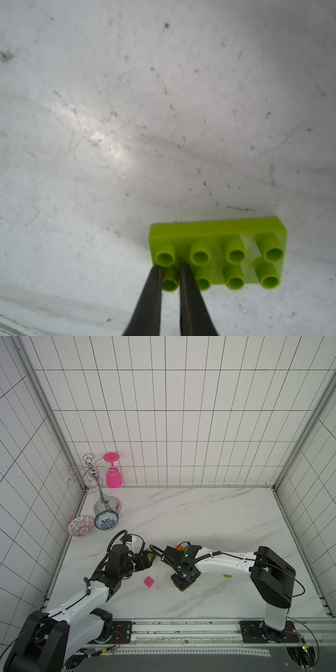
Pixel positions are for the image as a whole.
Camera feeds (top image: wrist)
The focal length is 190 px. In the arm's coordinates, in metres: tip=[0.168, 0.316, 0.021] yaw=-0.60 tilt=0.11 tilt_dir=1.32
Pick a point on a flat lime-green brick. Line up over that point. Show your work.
Flat lime-green brick: pixel (229, 247)
Going straight down, the gripper lands at: (174, 275)
Gap right in the image ≈ 0.024 m
Gap up in the image ≈ 0.019 m
Image right, in the arm's axes = (cos(yaw), sin(yaw)) = (cos(-0.60), sin(-0.60)) = (0.825, -0.565)
Image up, in the arm's axes = (-sin(yaw), cos(yaw)) = (0.565, 0.825)
Move = gap right * image right + gap up * image up = 0.024 * (0.825, -0.565) + 0.019 * (0.565, 0.825) = (0.031, 0.002) m
New position = tip + move = (0.168, 0.316) + (0.031, 0.002) = (0.199, 0.318) m
Distance to move = sqrt(0.031^2 + 0.002^2) = 0.031 m
Lined up before moving (within 0.02 m)? 0.031 >= 0.02, so no
